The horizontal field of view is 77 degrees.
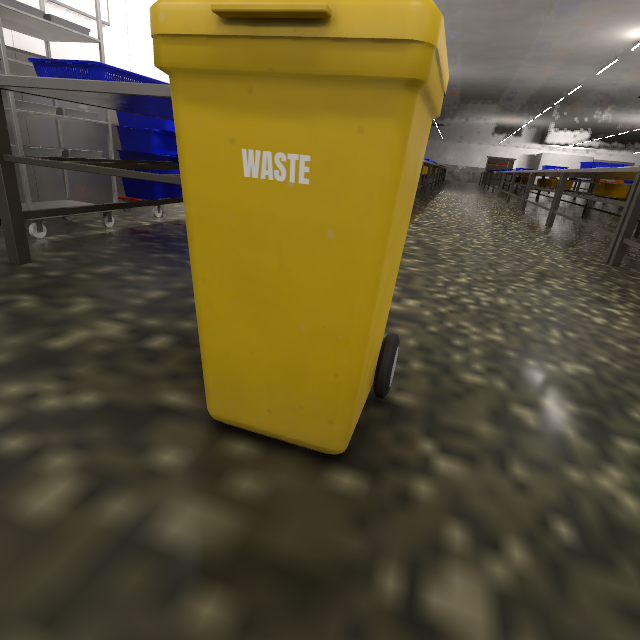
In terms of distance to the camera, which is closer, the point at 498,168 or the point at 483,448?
the point at 483,448

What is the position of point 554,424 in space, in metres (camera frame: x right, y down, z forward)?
(0.688, 0.307, 1.171)

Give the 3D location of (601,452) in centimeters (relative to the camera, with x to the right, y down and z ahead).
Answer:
(75.4, 35.5, 106.9)

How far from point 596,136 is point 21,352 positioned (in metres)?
23.625

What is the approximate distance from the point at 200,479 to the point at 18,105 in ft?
8.679

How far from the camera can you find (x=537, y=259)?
3.602m

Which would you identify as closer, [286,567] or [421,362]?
[286,567]

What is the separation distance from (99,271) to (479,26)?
7077 mm

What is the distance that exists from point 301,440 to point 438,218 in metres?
5.591

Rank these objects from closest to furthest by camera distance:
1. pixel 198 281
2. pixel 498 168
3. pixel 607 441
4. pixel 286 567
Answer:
1. pixel 286 567
2. pixel 198 281
3. pixel 607 441
4. pixel 498 168

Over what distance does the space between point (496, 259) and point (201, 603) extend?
3.410 metres

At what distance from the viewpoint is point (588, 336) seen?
1.884 metres

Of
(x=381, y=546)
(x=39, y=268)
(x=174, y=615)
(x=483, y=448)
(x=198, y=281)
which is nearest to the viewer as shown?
(x=174, y=615)

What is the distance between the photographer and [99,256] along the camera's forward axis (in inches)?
92.18

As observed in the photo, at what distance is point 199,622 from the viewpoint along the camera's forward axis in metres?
0.594

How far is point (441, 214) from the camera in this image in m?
6.502

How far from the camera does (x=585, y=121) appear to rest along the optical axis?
1447.8 centimetres

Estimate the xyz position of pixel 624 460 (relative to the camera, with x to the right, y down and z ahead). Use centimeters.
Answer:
(79.9, 36.9, 104.7)

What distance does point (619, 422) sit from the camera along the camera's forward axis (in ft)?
3.986

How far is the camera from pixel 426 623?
2.046 ft

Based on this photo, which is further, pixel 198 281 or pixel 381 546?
pixel 198 281

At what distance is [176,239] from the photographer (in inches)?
116.17

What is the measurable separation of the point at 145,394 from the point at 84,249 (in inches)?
69.58
